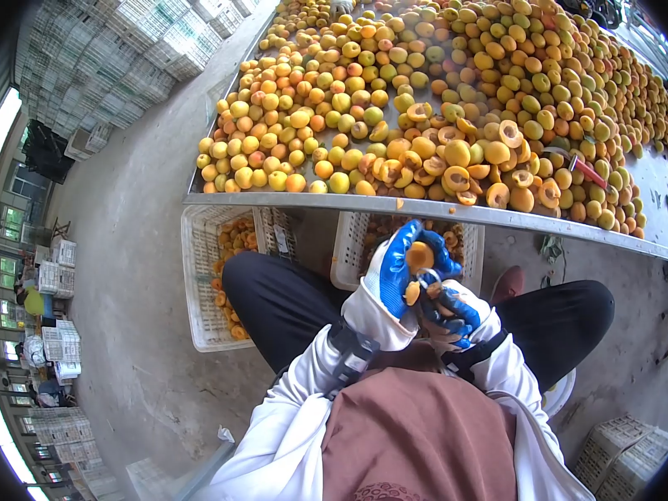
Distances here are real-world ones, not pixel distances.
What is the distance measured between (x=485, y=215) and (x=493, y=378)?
0.853ft

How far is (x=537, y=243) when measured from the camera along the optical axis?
0.673 m

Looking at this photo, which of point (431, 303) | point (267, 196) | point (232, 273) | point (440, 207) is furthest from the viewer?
point (267, 196)

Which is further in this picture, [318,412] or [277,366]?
[277,366]

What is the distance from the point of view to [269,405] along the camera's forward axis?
12.45 inches

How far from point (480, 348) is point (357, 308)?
21.0 centimetres

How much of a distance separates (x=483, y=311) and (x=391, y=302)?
0.152 m

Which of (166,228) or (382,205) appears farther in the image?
(166,228)

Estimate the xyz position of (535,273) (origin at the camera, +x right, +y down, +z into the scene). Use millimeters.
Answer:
(681, 79, 668)

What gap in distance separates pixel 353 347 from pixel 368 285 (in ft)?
0.260

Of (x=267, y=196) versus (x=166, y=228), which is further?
(x=166, y=228)

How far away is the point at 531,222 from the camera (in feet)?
1.098

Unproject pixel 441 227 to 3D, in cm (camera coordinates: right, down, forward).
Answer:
(33.8, -7.2, 75.5)

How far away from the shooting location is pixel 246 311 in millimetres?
449

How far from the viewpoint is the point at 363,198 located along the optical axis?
438 millimetres

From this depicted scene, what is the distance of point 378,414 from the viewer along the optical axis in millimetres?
238

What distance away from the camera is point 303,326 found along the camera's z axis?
0.438 metres

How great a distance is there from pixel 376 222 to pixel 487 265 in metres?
0.415

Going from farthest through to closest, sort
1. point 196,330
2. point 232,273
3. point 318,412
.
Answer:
point 196,330, point 232,273, point 318,412

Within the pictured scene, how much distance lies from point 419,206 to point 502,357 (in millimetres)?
282

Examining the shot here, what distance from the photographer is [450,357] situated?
369 millimetres

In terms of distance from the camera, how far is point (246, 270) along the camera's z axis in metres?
0.447

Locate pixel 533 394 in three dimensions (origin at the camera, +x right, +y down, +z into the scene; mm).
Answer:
(311, 224, 258)
